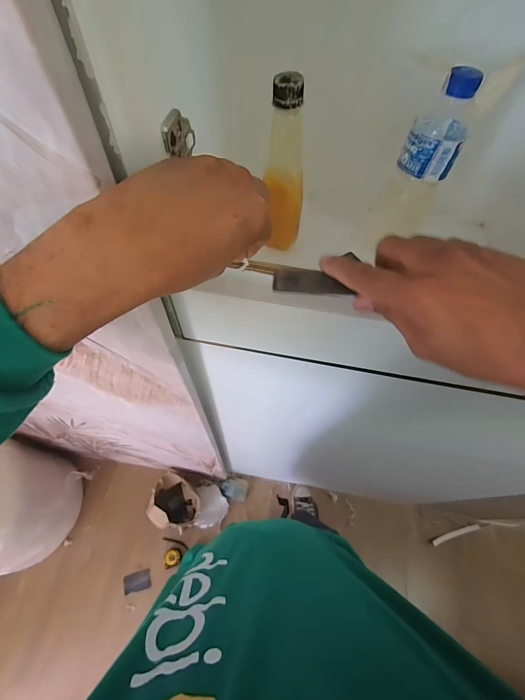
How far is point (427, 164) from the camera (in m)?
0.334
